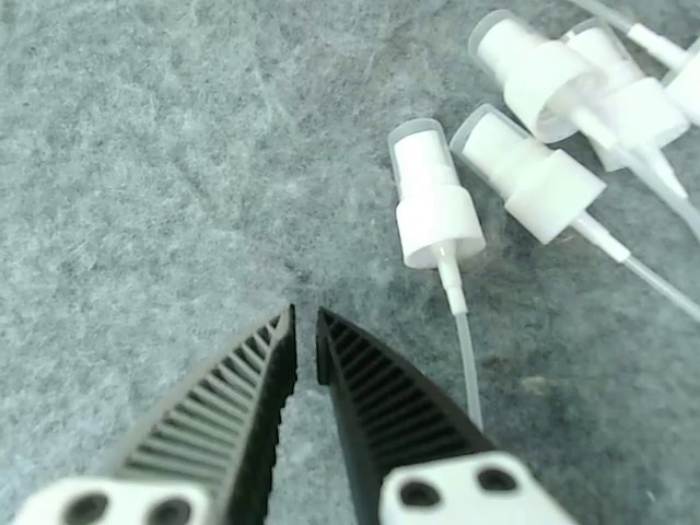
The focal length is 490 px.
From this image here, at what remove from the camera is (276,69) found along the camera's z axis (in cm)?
15.8

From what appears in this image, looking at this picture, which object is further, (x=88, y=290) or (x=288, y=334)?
(x=88, y=290)

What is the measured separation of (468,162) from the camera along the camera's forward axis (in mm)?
142

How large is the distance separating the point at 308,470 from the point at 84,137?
0.127 m

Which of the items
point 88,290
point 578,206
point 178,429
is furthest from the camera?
point 88,290

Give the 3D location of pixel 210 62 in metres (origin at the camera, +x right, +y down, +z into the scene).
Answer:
(-0.046, -0.067, 0.162)

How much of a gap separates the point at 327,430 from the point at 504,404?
0.049 m

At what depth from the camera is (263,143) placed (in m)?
0.155

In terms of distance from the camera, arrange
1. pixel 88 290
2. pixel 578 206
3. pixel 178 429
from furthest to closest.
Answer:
pixel 88 290, pixel 578 206, pixel 178 429

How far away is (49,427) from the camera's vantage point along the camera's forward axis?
148mm

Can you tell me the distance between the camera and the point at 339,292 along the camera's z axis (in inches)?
5.67

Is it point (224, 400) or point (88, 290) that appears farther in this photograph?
point (88, 290)

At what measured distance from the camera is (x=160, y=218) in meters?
0.155

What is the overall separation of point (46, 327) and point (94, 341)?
0.67 inches

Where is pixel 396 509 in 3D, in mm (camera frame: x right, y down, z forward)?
(7, 34, 70)

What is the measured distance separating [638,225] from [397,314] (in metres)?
0.069

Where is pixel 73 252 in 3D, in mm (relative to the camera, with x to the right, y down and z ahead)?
(-87, -5, 157)

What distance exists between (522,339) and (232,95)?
116 mm

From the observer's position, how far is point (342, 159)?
5.92 inches

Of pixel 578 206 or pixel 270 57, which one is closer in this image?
pixel 578 206

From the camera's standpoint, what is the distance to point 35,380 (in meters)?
0.151

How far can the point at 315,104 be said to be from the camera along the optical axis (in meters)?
0.154

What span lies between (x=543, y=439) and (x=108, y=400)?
0.407ft
